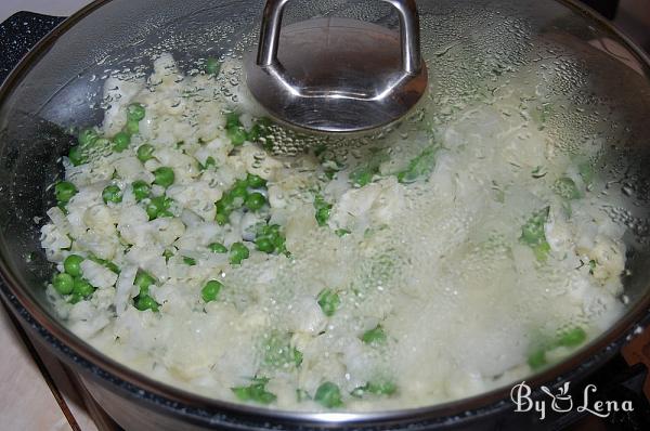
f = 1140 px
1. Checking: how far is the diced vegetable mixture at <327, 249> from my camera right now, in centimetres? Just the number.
47.1
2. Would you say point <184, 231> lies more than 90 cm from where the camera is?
nope
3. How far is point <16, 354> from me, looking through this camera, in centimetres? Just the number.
61.1
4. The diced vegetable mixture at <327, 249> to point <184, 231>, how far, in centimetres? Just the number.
6.7
